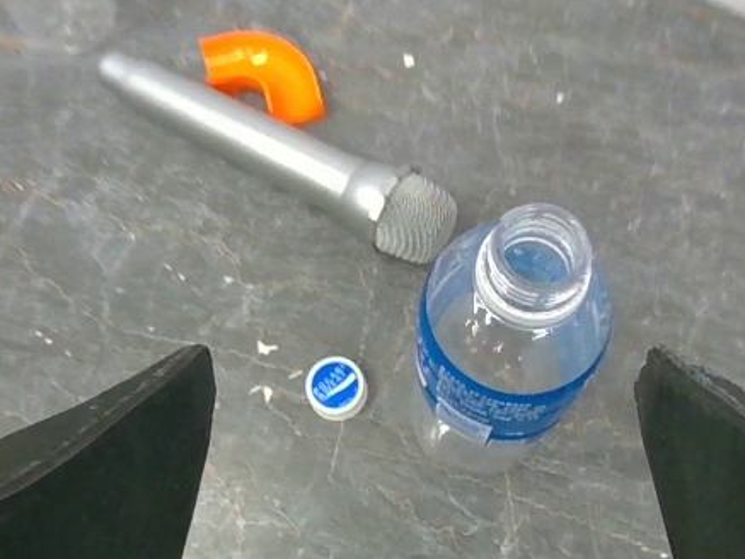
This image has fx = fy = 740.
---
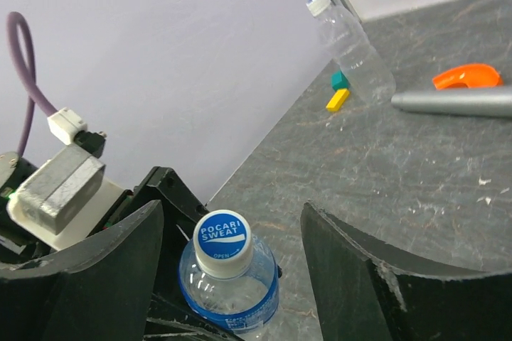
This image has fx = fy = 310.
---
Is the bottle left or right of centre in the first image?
right

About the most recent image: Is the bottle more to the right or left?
right

